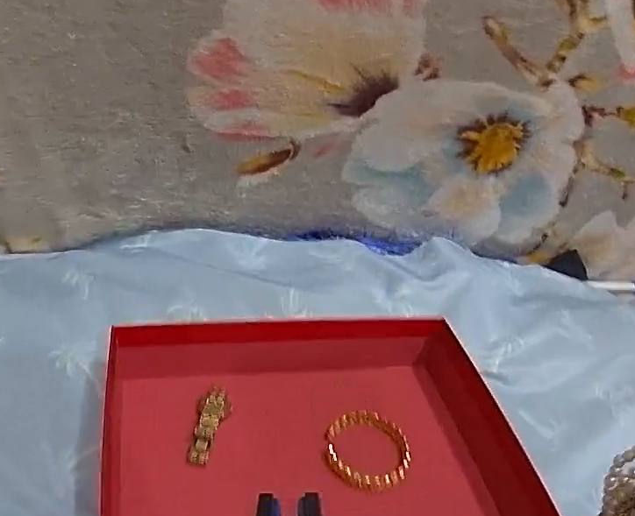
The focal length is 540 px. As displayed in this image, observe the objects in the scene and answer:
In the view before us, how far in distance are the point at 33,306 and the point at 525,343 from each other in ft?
1.336

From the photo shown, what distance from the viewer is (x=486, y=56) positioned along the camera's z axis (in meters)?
0.405

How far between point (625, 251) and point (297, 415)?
0.435m

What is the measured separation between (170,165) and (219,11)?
0.143 meters

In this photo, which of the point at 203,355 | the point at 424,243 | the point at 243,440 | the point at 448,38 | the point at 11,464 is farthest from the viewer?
the point at 424,243

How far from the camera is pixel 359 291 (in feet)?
1.462

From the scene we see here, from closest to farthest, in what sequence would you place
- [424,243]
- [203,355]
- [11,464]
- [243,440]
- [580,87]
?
[11,464]
[243,440]
[203,355]
[580,87]
[424,243]

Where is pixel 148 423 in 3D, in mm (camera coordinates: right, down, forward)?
(-110, 105, 326)

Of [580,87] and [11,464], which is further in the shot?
[580,87]

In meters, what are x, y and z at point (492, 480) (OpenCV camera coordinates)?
(0.117, 0.140, 0.317)

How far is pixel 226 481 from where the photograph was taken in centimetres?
29.8

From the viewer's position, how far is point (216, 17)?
1.209 ft

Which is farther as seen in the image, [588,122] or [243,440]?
[588,122]

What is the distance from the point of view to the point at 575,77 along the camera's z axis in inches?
16.34

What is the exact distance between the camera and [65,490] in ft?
0.880

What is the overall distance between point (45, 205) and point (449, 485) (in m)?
0.409

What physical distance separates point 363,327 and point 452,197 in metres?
0.185

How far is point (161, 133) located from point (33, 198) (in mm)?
134

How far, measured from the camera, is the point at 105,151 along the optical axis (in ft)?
1.412

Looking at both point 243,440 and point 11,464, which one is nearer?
point 11,464

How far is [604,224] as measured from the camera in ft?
1.742

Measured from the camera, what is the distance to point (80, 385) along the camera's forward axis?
33.6cm

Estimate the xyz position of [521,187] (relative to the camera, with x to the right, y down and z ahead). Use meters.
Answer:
(0.197, -0.075, 0.499)
